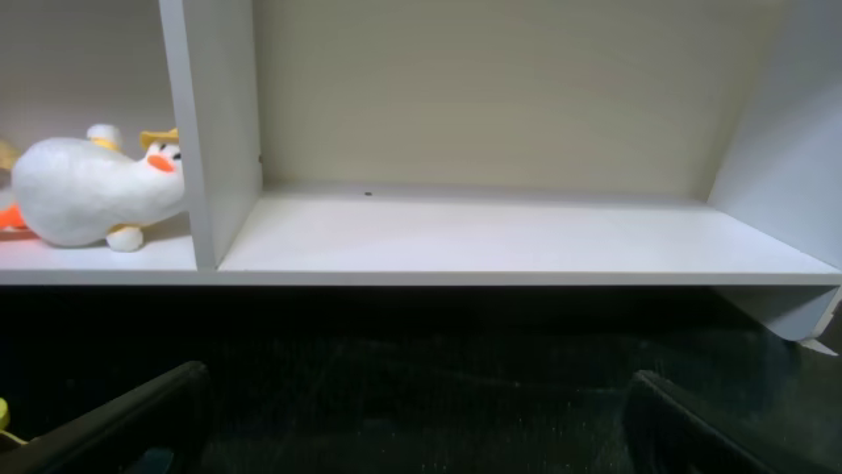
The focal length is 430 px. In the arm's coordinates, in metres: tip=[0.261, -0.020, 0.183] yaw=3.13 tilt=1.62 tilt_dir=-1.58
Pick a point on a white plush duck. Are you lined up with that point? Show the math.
White plush duck: pixel (92, 195)
Spot straight below the gripper: below the image
Offset right in the image ≈ -0.225 m
Offset up in the image ≈ 0.194 m
Image right, in the arm's axes = (cos(yaw), sin(yaw)) = (cos(3.13), sin(3.13)) = (-1.000, 0.012)
Image up, in the arm's axes = (-sin(yaw), cos(yaw)) = (-0.012, -1.000)
Move = offset right × image right + offset up × image up = -0.225 × (-1.000, 0.012) + 0.194 × (-0.012, -1.000) = (0.223, -0.197) m
Target = tip + move = (0.261, -0.020) + (0.223, -0.197) = (0.484, -0.217) m
Length of the move = √(0.223² + (-0.197)²) = 0.298 m
Lined up (within 0.02 m)? 0.298 ≥ 0.02, so no
